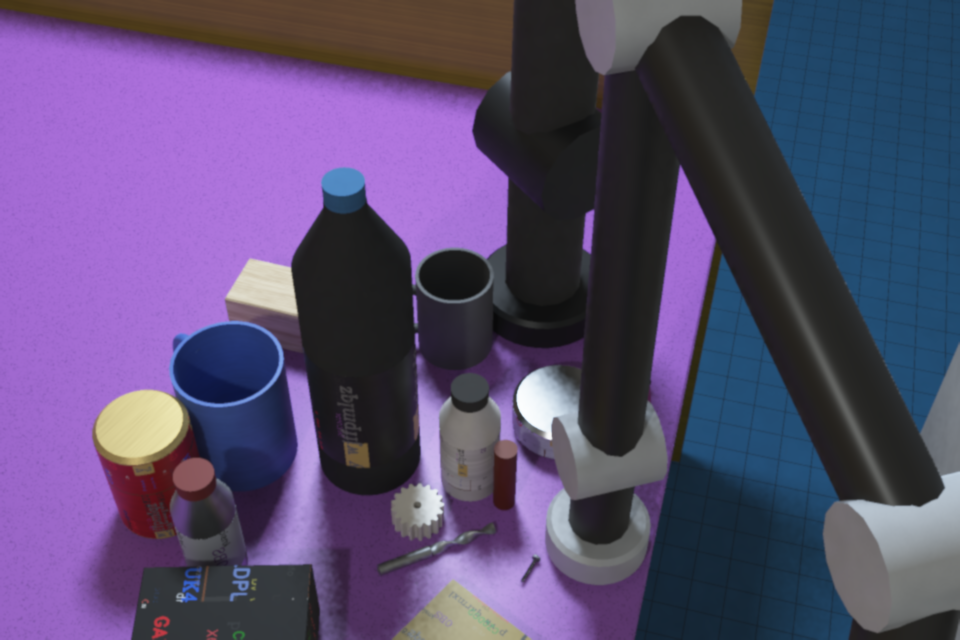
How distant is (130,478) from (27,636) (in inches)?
5.80

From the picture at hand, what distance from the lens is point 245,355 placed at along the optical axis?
1060 mm

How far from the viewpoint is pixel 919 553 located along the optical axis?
1.881ft

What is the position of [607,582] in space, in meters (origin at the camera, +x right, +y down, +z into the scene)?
(0.101, 0.208, 0.990)

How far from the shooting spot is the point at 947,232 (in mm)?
2171

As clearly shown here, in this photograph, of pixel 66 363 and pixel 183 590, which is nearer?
pixel 183 590

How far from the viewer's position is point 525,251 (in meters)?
1.112

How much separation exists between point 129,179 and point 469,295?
41.6 cm

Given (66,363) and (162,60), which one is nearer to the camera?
(66,363)

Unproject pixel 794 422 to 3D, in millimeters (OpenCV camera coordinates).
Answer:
(475, 155, 1886)

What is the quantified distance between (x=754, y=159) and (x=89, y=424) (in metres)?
0.704

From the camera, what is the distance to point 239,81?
4.739 ft

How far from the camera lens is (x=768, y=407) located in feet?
6.251

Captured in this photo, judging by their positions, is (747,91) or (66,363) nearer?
(747,91)

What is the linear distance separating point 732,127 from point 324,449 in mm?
523

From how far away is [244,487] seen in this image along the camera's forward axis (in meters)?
1.052

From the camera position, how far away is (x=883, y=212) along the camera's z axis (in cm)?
220.6
